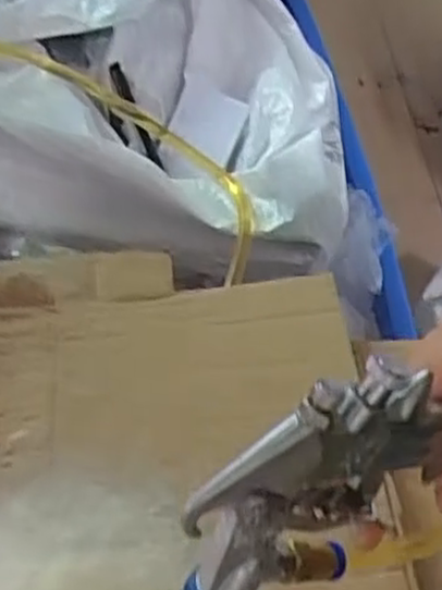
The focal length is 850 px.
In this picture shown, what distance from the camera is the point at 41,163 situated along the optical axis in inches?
26.57

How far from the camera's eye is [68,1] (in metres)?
0.75

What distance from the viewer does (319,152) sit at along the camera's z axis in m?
0.77

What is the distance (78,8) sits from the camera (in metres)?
0.75

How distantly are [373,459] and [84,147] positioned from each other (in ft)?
1.44

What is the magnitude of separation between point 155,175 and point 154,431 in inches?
10.00

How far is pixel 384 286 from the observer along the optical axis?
2.924 ft

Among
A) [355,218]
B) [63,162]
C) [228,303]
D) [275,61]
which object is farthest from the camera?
[355,218]

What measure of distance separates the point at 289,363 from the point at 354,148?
40.4 centimetres

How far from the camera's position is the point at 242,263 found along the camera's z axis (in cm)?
72.1

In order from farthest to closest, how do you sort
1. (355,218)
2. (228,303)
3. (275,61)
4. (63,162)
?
(355,218) → (275,61) → (63,162) → (228,303)

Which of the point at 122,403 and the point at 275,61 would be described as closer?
the point at 122,403

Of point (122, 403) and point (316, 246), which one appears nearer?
point (122, 403)

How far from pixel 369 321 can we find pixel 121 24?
0.39m

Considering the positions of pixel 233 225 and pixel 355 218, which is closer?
pixel 233 225

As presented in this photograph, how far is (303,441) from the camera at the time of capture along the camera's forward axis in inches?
11.10

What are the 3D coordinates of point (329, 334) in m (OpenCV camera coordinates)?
(0.073, 0.027, 0.570)

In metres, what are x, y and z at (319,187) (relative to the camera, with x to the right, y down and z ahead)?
(0.083, -0.090, 0.728)

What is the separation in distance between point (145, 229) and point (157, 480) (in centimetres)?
27.2

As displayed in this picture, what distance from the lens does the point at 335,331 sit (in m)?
0.57

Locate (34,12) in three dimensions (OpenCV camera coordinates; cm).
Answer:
(-15.6, -23.4, 72.4)

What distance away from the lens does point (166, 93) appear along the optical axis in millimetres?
781

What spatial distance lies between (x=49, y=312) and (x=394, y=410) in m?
0.34
